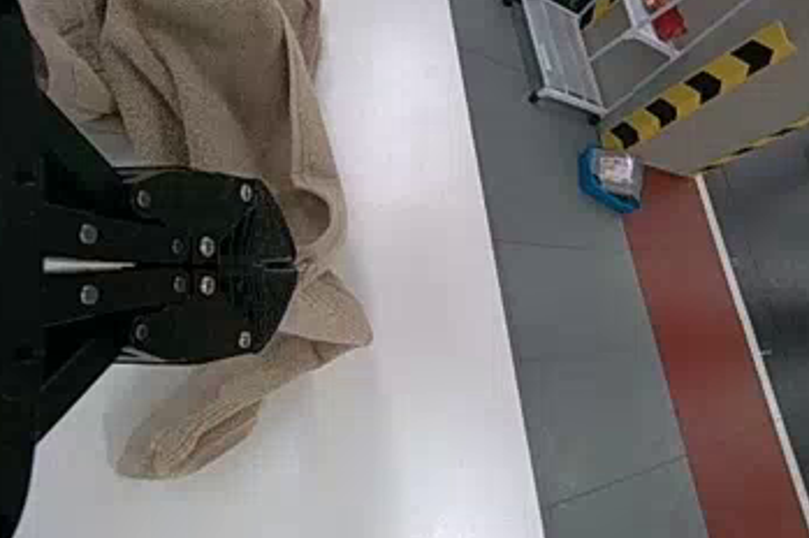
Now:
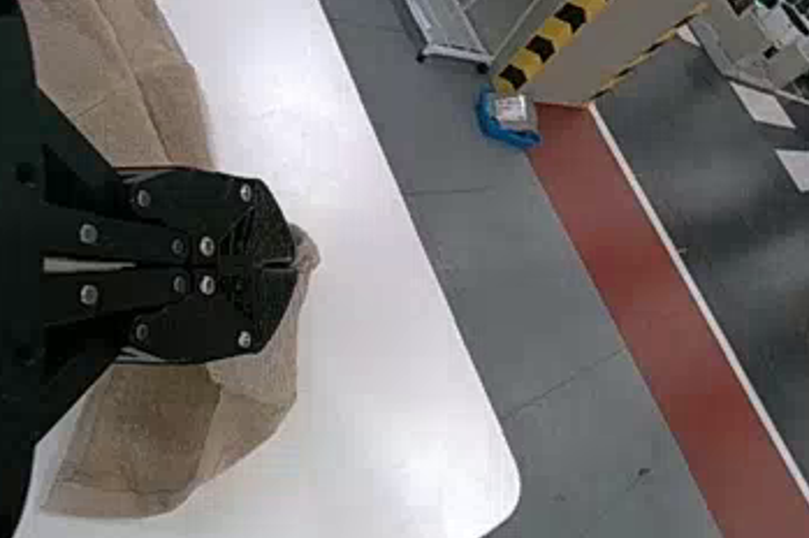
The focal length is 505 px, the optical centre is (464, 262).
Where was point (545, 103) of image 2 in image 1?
[652, 166]
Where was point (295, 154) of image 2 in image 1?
[402, 262]
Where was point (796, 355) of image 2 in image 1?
out of view
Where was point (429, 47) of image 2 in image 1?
[545, 90]
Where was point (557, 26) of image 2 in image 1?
[685, 93]
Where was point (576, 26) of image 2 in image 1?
[706, 97]
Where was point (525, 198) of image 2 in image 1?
[610, 266]
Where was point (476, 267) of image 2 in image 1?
[545, 333]
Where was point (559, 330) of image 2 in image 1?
[619, 419]
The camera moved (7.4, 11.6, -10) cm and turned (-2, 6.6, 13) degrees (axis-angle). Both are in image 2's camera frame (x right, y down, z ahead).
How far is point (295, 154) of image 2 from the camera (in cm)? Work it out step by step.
In image 1: (402, 262)
Lens distortion: small
With the camera's turn undone = (402, 262) rotated by (2, -6.6, -13) degrees = (342, 265)
Shift in y = 265 − 154 = 111 px
Pixels from centre = 265 − 262 = 3 px
Depth = (focal length × move down − pixels from centre × move ahead) / shift = (505 × 11.6 − 3 × (-10)) / 111 = (5858 − (-30)) / 111 = 5888 / 111 = 53.0 cm
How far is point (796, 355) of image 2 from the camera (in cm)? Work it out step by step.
In image 1: out of view, so can't triangulate
Depth by eye ≈ 330.0 cm
